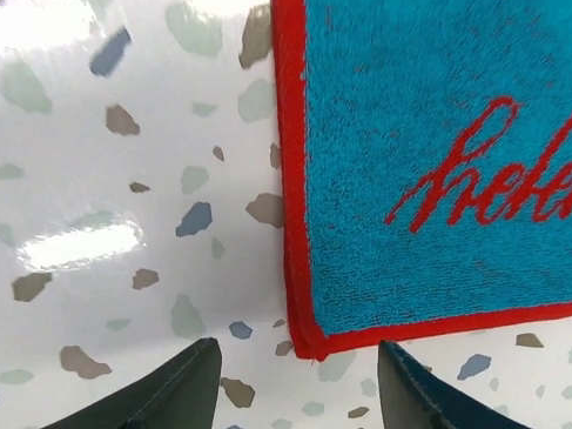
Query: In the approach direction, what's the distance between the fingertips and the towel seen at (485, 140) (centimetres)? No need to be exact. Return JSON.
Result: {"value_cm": 7}
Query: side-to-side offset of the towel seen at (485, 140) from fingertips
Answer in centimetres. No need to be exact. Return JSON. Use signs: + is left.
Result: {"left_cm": -7}
